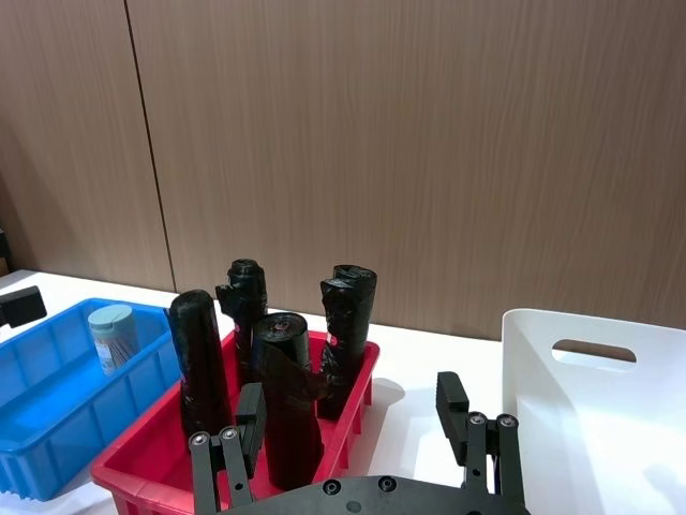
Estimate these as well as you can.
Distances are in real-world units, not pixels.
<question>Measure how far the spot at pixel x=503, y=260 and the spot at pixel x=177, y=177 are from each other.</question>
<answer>20.0 inches.</answer>
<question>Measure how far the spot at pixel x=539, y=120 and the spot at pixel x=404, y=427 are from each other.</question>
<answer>15.0 inches.</answer>
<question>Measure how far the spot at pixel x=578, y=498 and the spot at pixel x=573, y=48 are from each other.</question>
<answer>17.7 inches.</answer>
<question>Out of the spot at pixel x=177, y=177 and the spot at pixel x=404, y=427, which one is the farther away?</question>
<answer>The spot at pixel x=177, y=177.</answer>
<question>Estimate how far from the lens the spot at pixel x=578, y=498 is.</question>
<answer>14.5 inches.</answer>
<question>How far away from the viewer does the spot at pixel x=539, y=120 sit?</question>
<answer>19.3 inches.</answer>
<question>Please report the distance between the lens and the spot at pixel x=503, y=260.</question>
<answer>22.2 inches.</answer>
